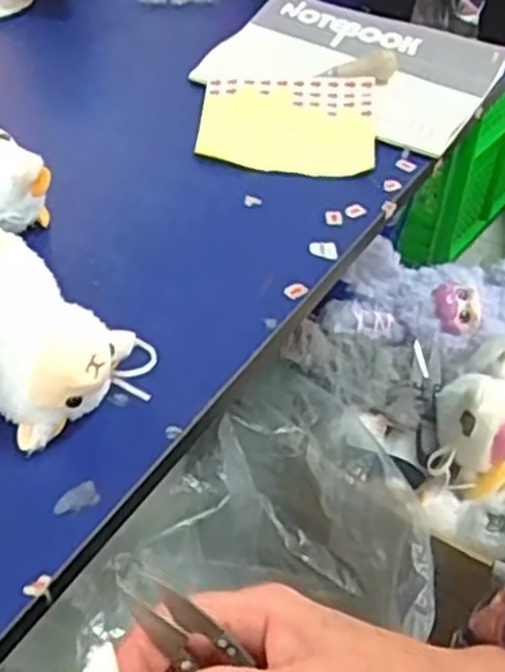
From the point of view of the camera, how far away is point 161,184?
528mm

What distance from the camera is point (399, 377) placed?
0.764m

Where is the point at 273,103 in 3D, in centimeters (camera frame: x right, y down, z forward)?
(1.5, -16.7, 58.0)

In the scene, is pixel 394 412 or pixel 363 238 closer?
pixel 363 238

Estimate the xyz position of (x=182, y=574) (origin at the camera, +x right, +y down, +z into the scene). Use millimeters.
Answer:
(-61, 208, 708)

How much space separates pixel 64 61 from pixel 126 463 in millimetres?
408

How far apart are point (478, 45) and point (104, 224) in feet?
1.083

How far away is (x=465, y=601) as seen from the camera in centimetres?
70.7

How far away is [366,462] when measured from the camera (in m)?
0.689

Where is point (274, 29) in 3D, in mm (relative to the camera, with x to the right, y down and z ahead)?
(18, -245, 644)

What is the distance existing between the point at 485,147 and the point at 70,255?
31.94 inches

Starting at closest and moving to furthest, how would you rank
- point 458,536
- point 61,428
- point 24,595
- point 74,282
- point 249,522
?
point 24,595, point 61,428, point 74,282, point 458,536, point 249,522

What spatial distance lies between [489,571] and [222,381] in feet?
1.257

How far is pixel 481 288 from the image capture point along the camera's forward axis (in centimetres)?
84.0

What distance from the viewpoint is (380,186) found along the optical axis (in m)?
0.528

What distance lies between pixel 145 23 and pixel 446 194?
0.595 meters

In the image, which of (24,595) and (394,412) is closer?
(24,595)

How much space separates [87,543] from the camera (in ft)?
1.113

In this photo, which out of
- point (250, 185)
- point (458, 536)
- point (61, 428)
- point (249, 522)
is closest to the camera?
point (61, 428)

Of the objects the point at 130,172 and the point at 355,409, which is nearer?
the point at 130,172

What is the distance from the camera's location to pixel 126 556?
2.115 ft

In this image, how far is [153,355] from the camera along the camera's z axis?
0.407 meters

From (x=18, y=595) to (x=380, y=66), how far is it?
44.2 centimetres
